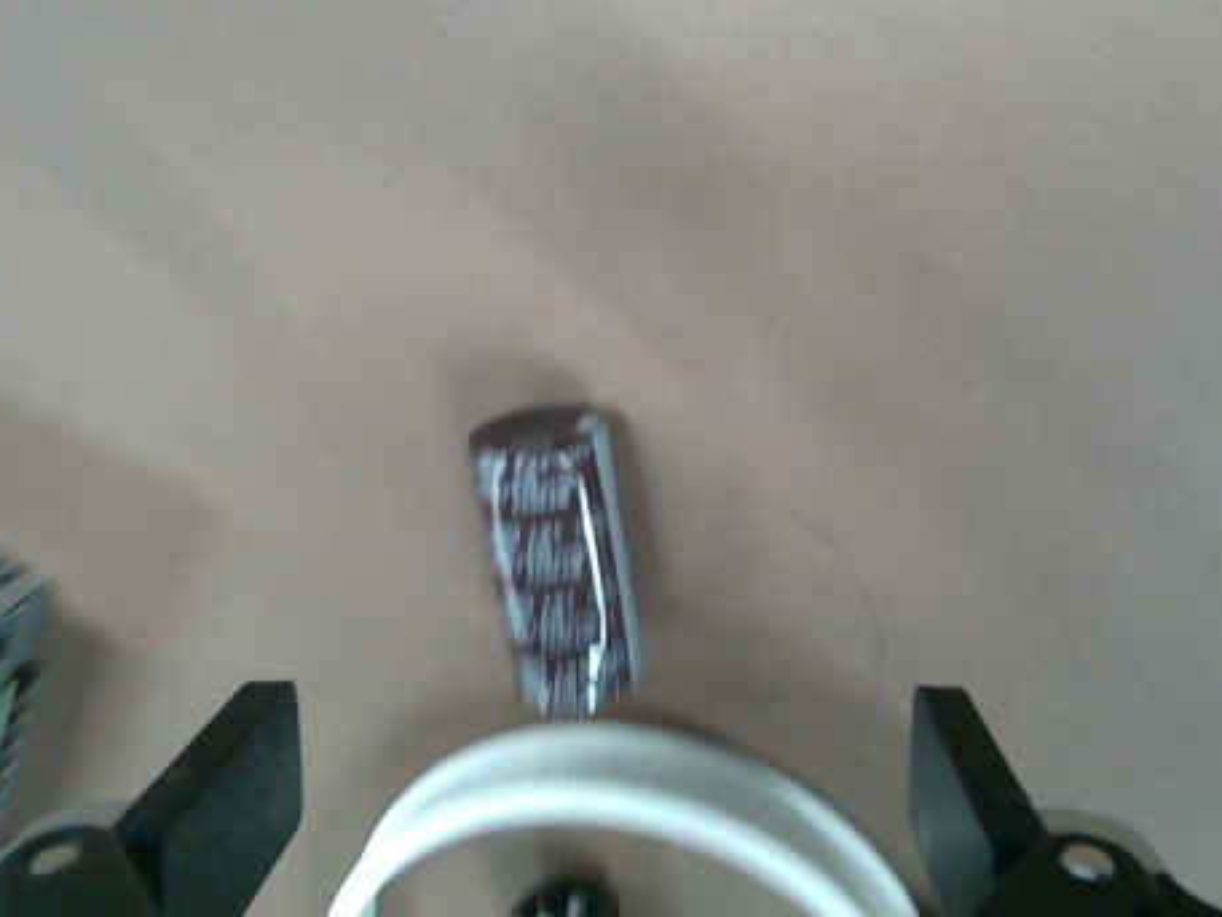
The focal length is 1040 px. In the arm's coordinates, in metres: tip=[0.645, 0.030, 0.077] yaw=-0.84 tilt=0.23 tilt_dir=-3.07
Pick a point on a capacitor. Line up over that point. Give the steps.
Capacitor: pixel (556, 553)
Where the gripper would land: (675, 524)
Error right in the image ≈ -0.021 m
Error up in the image ≈ 0.005 m, ignoring height (the point only appears below the landing spot because of the viewpoint)
Image right, in the arm's axes = (cos(yaw), sin(yaw)) = (cos(-0.84), sin(-0.84)) = (0.667, -0.745)
Image up, in the arm's axes = (-sin(yaw), cos(yaw)) = (0.745, 0.667)
Move = error right · image right + error up · image up = -0.021 · (0.667, -0.745) + 0.005 · (0.745, 0.667) = (-0.010, 0.019) m
Target = tip + move = (0.645, 0.030) + (-0.010, 0.019) = (0.635, 0.049) m
Length of the move = √((-0.010)² + 0.019²) = 0.021 m
Lined up before the move (within 0.02 m)? 0.021 ≥ 0.02, so no
